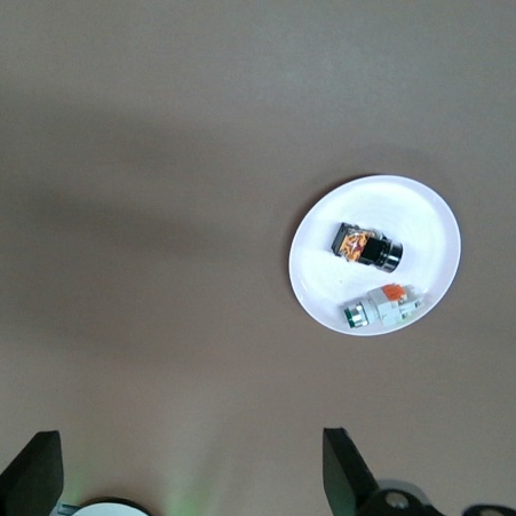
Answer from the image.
The gripper must shift which way to line up with the plate at pixel [395, 205], left or right? Tell me briefly.
Going by the photo, right.
How far is the plate at pixel [395, 205] beyond where the jaws currently end, along the gripper axis in metres? Tell me briefly.
0.32 m.
